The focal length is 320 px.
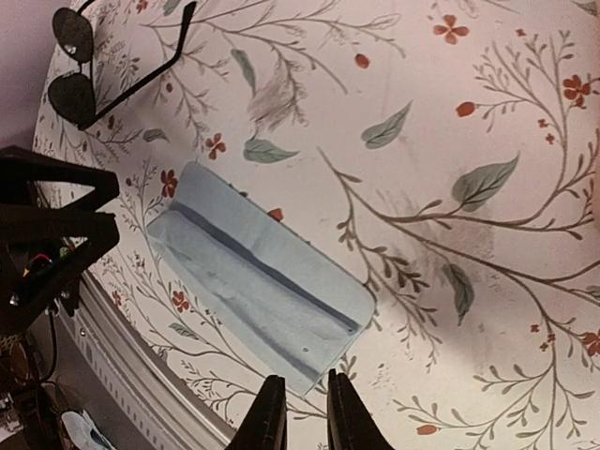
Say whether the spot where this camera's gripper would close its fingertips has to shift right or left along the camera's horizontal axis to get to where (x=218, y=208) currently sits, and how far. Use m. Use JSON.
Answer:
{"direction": "left", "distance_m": 0.047}

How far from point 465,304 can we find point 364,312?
0.045m

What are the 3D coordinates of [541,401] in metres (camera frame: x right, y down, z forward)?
(0.108, 0.081, 0.100)

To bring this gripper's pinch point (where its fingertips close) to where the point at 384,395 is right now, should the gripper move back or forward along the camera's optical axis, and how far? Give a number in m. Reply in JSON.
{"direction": "forward", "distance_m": 0.044}

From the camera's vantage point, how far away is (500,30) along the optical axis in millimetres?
97

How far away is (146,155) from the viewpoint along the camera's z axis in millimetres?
201

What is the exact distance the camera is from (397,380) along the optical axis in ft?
0.439

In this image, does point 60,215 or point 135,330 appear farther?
point 135,330

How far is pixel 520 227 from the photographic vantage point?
0.104 m

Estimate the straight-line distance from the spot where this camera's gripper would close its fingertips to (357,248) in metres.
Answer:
0.065

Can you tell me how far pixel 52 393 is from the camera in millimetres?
440

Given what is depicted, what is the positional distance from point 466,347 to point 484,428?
0.048m

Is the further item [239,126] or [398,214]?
[239,126]

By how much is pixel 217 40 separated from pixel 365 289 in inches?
6.28

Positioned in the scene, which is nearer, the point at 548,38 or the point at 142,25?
the point at 548,38

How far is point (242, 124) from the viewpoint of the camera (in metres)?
0.160

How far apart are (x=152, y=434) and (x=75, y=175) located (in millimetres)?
261

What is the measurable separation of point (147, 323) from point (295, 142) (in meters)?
0.182

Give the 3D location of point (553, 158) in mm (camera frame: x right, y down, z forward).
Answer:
(97, -25, 95)

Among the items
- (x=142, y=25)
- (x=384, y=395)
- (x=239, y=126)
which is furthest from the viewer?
(x=142, y=25)

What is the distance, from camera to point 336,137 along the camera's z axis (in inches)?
5.39

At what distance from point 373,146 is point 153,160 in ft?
0.485

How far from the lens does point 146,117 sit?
199mm

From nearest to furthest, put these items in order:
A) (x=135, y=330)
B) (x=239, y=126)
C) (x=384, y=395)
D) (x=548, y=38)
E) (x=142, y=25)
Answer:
1. (x=548, y=38)
2. (x=384, y=395)
3. (x=239, y=126)
4. (x=142, y=25)
5. (x=135, y=330)

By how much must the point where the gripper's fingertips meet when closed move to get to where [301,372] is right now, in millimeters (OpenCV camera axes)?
(-2, 27, 65)

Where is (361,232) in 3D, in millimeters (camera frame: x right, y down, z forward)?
(26, 4, 136)

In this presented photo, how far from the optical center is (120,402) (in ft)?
0.896
